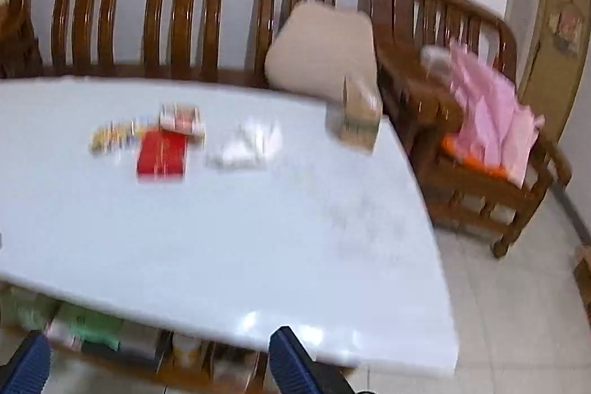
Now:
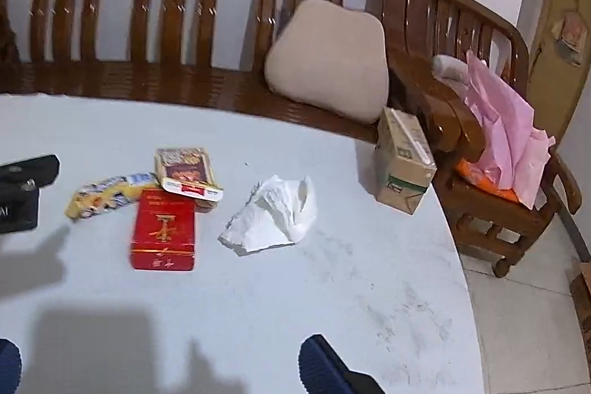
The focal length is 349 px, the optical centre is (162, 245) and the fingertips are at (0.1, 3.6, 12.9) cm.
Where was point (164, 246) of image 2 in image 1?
[161, 163]
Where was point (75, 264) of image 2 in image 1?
[93, 179]
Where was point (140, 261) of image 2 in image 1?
[142, 171]
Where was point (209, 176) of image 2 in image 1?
[199, 122]
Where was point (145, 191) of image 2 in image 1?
[148, 130]
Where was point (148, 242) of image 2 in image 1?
[149, 160]
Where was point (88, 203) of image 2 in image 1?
[106, 137]
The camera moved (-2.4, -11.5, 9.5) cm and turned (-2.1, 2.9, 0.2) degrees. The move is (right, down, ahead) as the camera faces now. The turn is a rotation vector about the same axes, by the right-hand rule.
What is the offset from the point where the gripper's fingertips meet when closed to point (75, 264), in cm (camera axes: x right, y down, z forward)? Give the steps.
Same point in image 1: (93, 179)
Lens distortion: small
With the camera's turn undone = (93, 179) rotated by (2.1, -2.9, -0.2) degrees = (74, 165)
Disparity in y = 165 − 264 = -99 px
Pixels from centre = 165 − 245 = -80 px
Depth = (focal length × move down − pixels from centre × move ahead) ÷ disparity = (349 × (-11.5) − (-80) × 9.5) ÷ (-99) = (-4013.5 − (-760)) ÷ (-99) = -3253.5 ÷ (-99) = 32.9 cm
Right of the camera ≈ -8.4 cm
Down from the camera ≈ 1.9 cm
Offset = (right, down, depth) − fingertips = (-8.4, 1.9, 32.9) − (0.1, 3.6, 12.9) = (-8.5, -1.7, 20.0) cm
Between the fingers? no
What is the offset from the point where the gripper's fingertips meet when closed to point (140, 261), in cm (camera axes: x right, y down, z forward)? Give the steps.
Same point in image 1: (142, 171)
Lens distortion: small
With the camera's turn undone = (142, 171) rotated by (2.1, -2.9, -0.2) degrees = (124, 157)
Disparity in y = 157 − 261 = -104 px
Pixels from centre = 157 − 245 = -88 px
Depth = (focal length × move down − pixels from centre × move ahead) ÷ disparity = (349 × (-11.5) − (-88) × 9.5) ÷ (-104) = (-4013.5 − (-836)) ÷ (-104) = -3177.5 ÷ (-104) = 30.6 cm
Right of the camera = (x − centre x) × depth ÷ focal length = (140 − 162) × 30.6 ÷ 349 = -1.9 cm
Down from the camera = (y − centre y) × depth ÷ focal length = (261 − 245) × 30.6 ÷ 349 = 1.4 cm
Offset = (right, down, depth) − fingertips = (-1.9, 1.4, 30.6) − (0.1, 3.6, 12.9) = (-2.0, -2.2, 17.7) cm
Between the fingers? no
